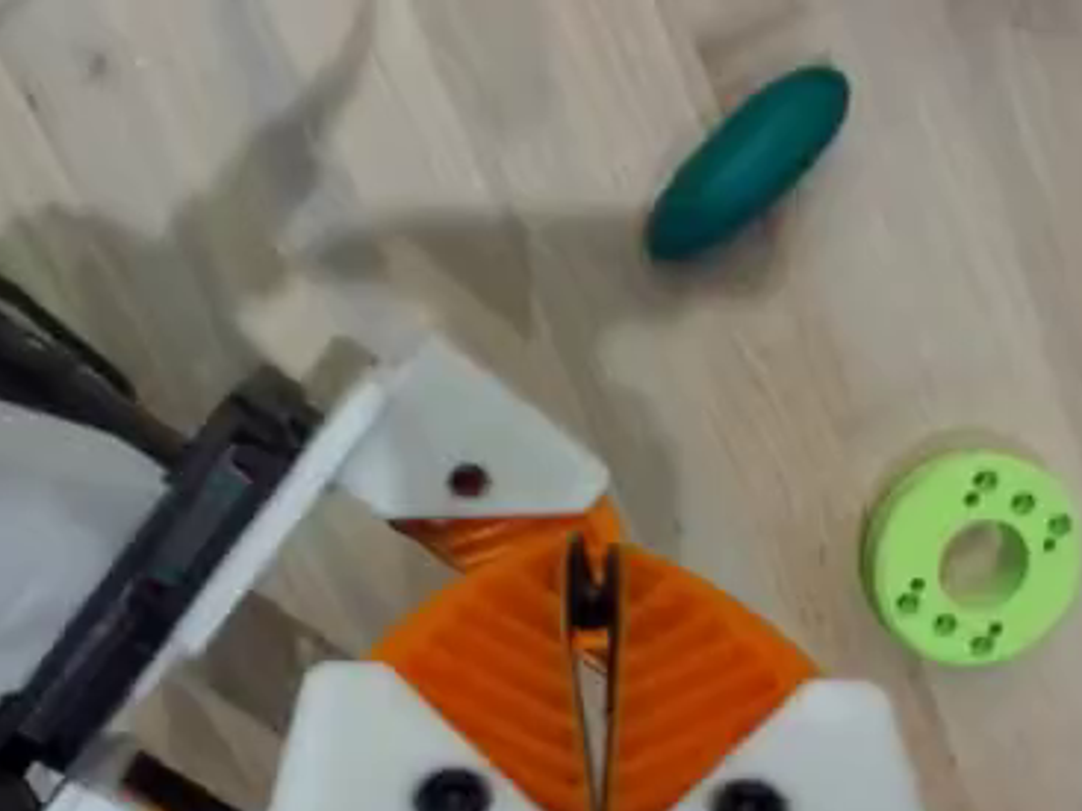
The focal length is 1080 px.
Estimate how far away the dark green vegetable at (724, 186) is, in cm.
37.5
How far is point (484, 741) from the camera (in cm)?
15.1
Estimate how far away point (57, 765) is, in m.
0.242
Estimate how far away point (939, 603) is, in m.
0.435
